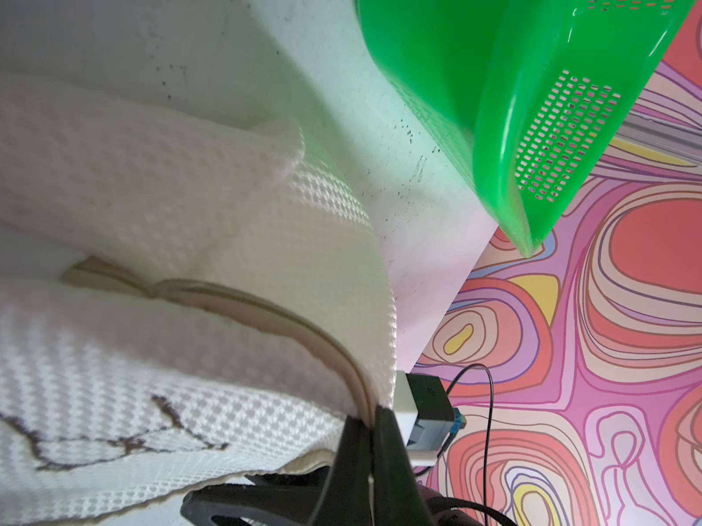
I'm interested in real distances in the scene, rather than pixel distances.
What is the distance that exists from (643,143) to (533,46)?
693 mm

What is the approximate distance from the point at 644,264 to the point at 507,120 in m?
0.664

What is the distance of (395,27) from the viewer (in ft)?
0.354

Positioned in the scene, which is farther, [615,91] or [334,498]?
[615,91]

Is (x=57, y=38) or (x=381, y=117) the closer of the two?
(x=57, y=38)

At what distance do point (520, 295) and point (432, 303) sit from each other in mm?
254

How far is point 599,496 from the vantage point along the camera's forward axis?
529 mm

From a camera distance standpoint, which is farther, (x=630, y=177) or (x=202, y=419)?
(x=630, y=177)

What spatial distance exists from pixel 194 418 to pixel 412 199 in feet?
0.727

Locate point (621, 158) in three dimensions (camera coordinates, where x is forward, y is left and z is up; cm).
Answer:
(52.9, -52.4, 19.1)

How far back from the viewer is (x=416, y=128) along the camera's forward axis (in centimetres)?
21.0

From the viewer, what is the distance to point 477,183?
9.5 centimetres

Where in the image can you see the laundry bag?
(166,195)

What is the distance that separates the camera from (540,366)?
1.948ft

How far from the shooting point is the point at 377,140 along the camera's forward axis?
0.187m

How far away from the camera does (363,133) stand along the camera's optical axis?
0.575ft

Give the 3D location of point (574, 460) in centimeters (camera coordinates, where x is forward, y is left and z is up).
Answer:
(55.4, -44.2, -36.6)

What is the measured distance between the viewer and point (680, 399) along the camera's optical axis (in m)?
0.470
